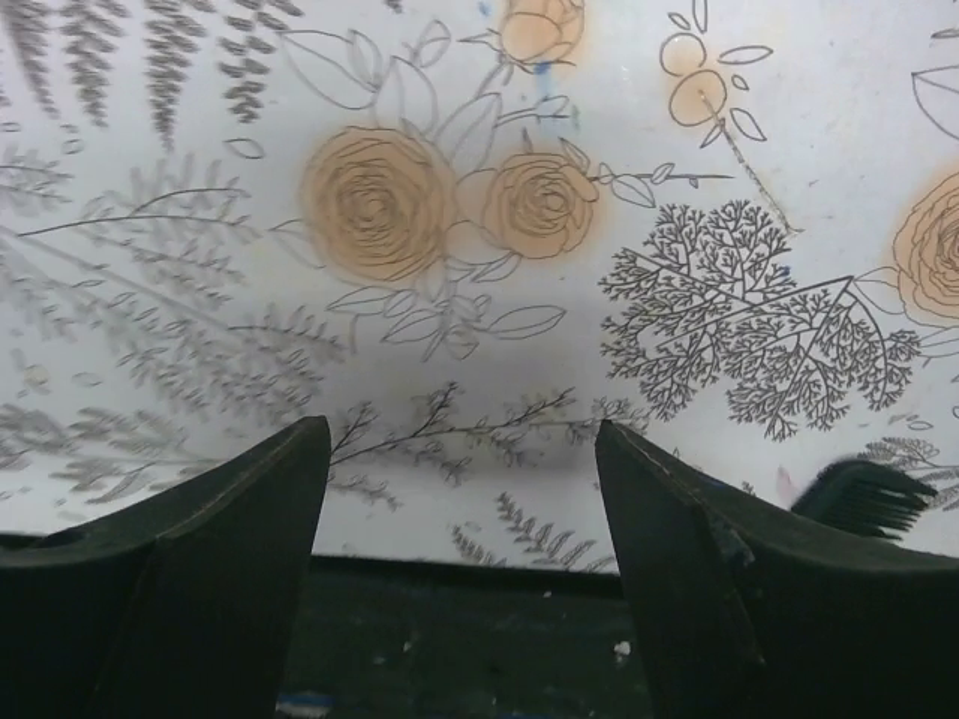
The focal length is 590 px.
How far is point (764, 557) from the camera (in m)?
0.068
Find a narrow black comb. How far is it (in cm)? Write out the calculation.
Location: (863, 498)
Edges: (816, 482), (917, 516)
Size in the image = sqrt((917 - 816)^2 + (516 - 482)^2) = 107 px
Actual size: about 3.2 cm
Distance = focal length * actual size / size in the image = 590 * 3.2 / 107 = 17.6 cm
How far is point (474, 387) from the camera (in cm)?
16.7
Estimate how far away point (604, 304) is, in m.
0.154
